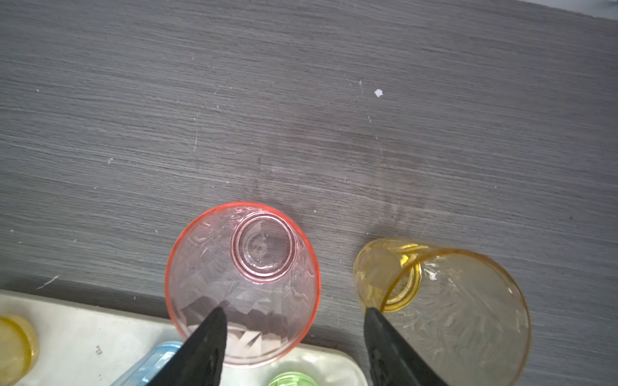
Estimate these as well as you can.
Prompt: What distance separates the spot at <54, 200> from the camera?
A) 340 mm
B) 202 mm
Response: B)

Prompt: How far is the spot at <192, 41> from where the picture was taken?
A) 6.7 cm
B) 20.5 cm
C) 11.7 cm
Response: B)

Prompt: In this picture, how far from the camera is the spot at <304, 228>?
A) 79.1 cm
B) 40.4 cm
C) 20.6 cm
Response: C)

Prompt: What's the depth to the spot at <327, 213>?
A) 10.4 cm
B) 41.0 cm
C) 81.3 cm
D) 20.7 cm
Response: D)

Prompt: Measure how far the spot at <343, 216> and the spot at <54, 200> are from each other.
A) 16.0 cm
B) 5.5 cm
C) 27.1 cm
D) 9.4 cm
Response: C)

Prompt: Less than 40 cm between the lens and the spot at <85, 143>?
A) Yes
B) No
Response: A)

